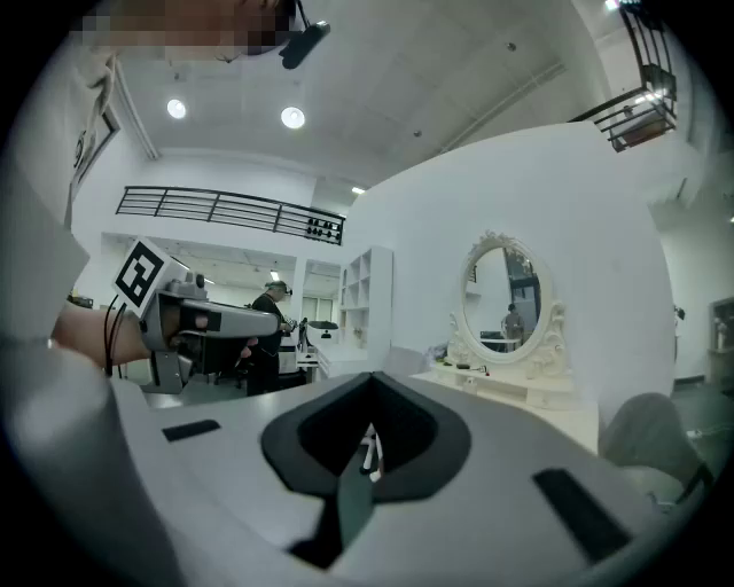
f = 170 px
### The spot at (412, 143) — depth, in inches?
133.4 inches

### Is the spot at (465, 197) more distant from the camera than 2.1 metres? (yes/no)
No

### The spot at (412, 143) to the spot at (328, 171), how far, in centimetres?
216.6 centimetres

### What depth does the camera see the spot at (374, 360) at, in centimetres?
152.1 centimetres

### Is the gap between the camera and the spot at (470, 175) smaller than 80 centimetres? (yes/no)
No

